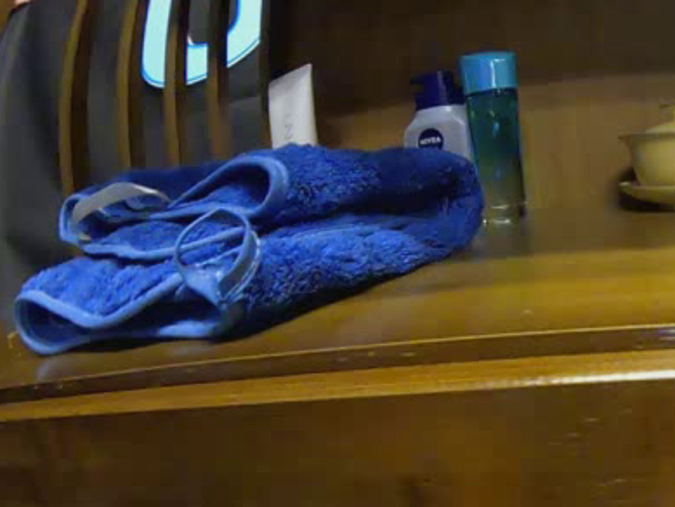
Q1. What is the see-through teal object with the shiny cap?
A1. A bottle

Q2. Determine whether point x=339, y=452 is positioned at a distance of less than 64 mm from the camera.
A2. nope

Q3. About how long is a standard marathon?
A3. About 42 kilometres

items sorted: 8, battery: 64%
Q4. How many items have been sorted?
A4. 8 items

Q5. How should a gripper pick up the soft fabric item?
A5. Pinch a fold and lift gently

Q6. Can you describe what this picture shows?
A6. A folded blue towel lies on a wooden surface with a white tube, two bottles and part of a pale cup behind it.

